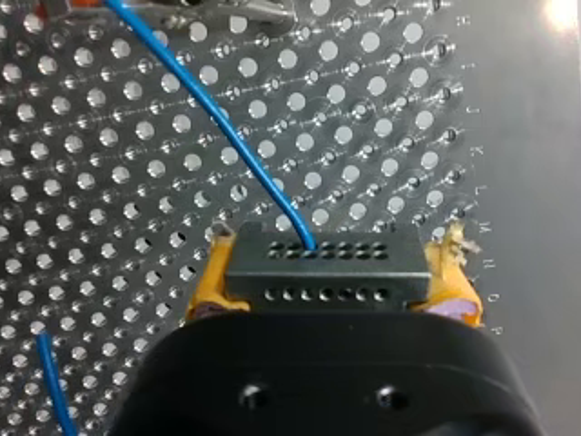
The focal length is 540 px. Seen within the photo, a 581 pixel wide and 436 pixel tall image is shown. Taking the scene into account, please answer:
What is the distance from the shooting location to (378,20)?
0.827 feet

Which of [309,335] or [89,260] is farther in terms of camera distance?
[89,260]

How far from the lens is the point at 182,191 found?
0.293 m

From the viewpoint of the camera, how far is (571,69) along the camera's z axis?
245mm

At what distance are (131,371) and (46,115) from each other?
15.4 cm

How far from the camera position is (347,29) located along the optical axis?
0.255 meters

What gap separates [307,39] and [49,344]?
0.234 metres

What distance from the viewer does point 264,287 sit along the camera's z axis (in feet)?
0.383

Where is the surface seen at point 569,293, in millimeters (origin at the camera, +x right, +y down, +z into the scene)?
(148, 40, 280)

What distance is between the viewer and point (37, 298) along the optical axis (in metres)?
0.328

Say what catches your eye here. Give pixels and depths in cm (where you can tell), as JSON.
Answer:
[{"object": "black connector", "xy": [324, 266], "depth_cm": 11.5}, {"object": "blue cable", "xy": [215, 113]}]

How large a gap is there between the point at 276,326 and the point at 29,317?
0.293 meters

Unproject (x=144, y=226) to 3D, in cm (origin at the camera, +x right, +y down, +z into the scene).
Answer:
(-7.9, 0.5, 30.3)

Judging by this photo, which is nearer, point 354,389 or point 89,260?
point 354,389

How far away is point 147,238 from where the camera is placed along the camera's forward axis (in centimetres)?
30.5

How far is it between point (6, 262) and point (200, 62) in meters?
0.164

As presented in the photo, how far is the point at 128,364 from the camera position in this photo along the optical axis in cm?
33.4
